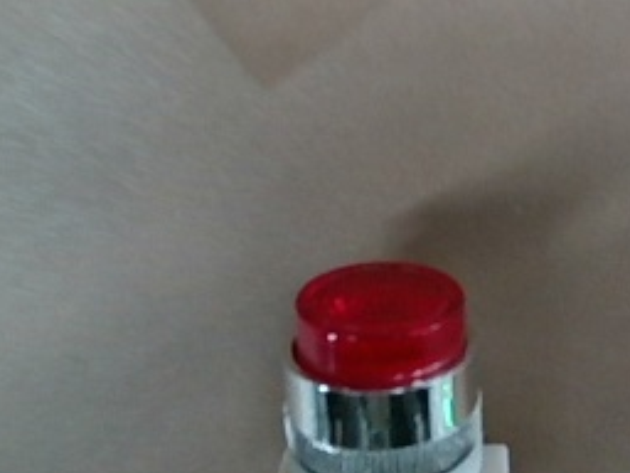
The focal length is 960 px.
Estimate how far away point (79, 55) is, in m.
0.140
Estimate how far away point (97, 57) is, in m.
0.140
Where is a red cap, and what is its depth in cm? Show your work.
Pixel: (380, 328)
Endpoints: (299, 326), (463, 326)
Span in the image = 463 − 299 = 164 px
Real span ≈ 2.2 cm
Distance = focal length × real span ÷ span in the image = 960 × 2.2 ÷ 164 = 12.9 cm
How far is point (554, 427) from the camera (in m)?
0.157
